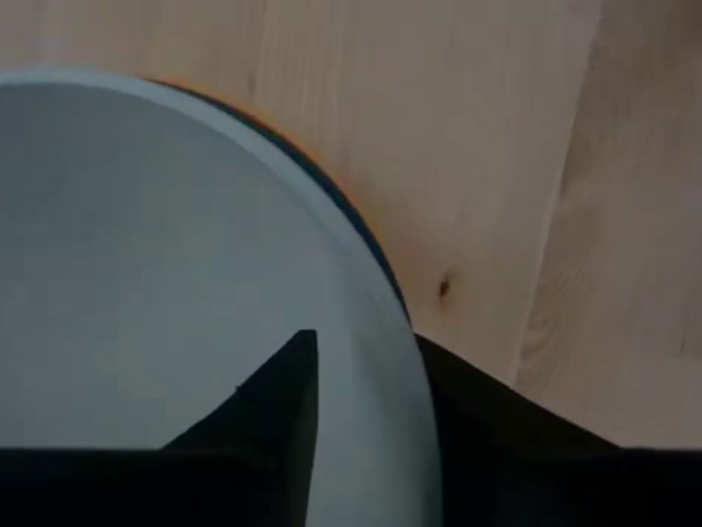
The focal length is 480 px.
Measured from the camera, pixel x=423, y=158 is 19.2 centimeters away.
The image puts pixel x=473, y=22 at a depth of 18.9 centimeters.
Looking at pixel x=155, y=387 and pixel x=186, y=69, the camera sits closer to pixel x=155, y=387.
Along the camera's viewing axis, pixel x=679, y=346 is 20.9 centimeters out.
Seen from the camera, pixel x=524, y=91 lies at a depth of 19.3 centimeters.
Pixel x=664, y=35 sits 19.6 centimeters from the camera.
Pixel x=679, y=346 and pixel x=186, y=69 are 23.2 centimeters apart.
